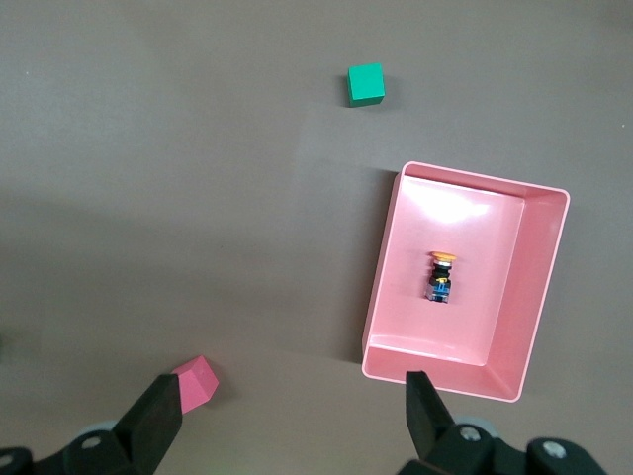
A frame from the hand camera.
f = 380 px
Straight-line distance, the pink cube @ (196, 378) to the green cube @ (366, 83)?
531 mm
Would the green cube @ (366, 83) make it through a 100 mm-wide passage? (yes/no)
yes
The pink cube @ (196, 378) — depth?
606 mm
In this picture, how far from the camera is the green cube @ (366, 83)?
579 mm
